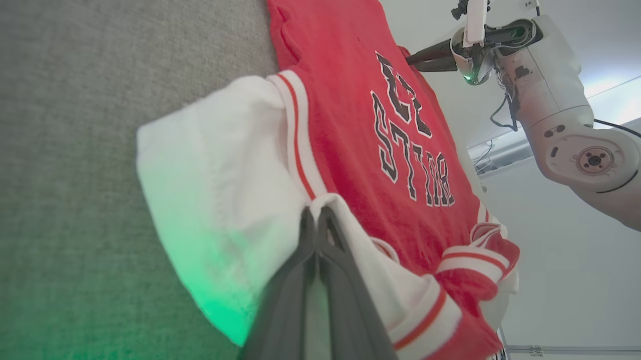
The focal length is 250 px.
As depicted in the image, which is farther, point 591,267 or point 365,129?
point 591,267

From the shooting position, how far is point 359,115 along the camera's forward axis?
0.17 metres

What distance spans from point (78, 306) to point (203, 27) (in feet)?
0.36

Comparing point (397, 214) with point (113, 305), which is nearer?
point (113, 305)

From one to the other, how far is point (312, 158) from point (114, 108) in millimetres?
78

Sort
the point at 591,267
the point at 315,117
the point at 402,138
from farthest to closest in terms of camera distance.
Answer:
the point at 591,267, the point at 402,138, the point at 315,117

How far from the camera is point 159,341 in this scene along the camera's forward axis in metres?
0.07

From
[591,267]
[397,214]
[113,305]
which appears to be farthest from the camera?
[591,267]

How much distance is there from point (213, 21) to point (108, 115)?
6.5 centimetres

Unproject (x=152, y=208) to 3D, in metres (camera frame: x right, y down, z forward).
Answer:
(-0.051, 0.010, 0.074)

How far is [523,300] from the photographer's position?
3.610ft

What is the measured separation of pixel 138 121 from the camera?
0.08 m

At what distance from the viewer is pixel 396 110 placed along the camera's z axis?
0.23 m

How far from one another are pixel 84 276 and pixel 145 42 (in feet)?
0.26

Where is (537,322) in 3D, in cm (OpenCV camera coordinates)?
(98.5, 66.7, 105.4)

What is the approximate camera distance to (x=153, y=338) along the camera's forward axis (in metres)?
0.07

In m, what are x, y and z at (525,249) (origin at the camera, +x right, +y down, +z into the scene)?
(0.972, 0.350, 1.125)

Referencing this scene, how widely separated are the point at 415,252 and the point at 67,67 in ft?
0.63

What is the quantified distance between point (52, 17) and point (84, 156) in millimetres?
45

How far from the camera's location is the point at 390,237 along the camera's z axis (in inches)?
5.79

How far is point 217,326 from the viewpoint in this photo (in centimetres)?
8.0

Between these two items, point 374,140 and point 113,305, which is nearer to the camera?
point 113,305

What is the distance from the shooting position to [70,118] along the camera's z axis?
0.07m
